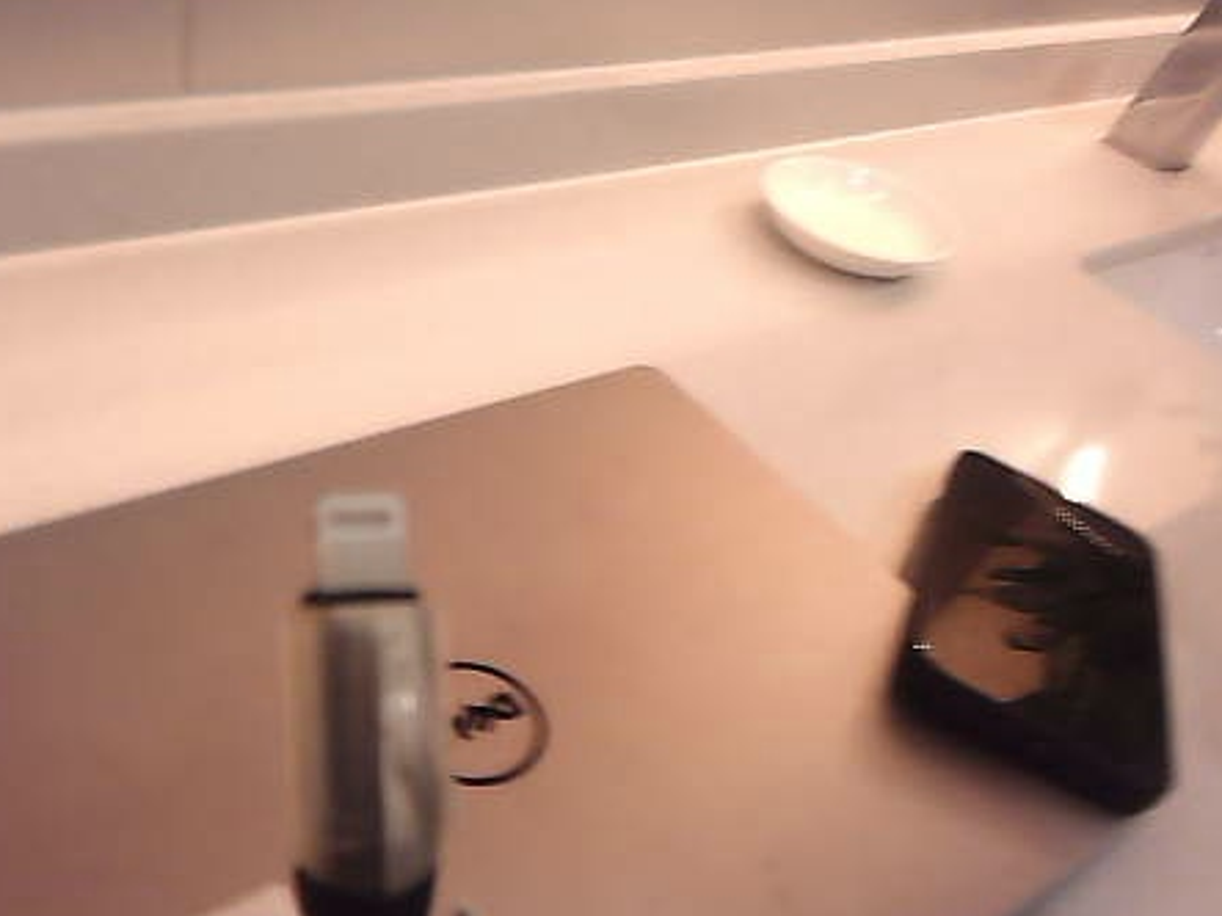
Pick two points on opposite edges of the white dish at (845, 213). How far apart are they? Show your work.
Real span ≈ 9.6 cm
Opposite edges: (765, 198), (945, 238)
Span in pixels = √((945 − 765)² + (238 − 198)²) = 184 px
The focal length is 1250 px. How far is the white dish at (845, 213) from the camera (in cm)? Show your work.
Distance = focal length × real span ÷ span in pixels = 1250 × 9.6 ÷ 184 = 65.2 cm
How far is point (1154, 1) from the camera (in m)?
0.90
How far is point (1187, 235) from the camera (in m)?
0.75
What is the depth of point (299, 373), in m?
0.46
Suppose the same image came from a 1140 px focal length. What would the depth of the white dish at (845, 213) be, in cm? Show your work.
Distance = focal length × real span ÷ span in pixels = 1140 × 9.6 ÷ 184 = 59.5 cm
